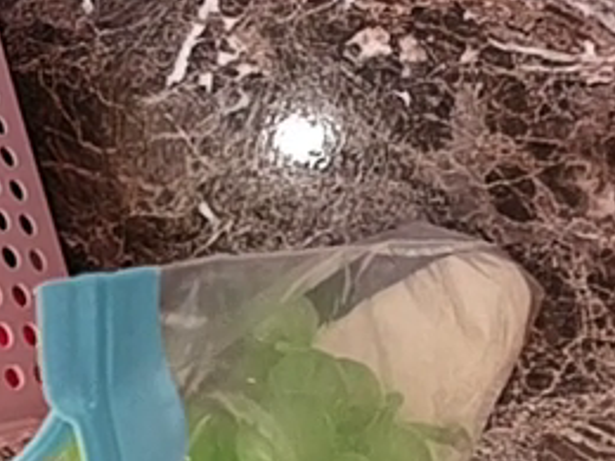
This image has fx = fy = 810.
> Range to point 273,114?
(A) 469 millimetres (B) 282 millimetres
B
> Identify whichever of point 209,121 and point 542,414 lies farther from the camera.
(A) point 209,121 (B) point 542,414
A
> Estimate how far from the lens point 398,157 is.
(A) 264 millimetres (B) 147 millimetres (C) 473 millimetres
A
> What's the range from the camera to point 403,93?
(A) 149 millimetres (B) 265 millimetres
B
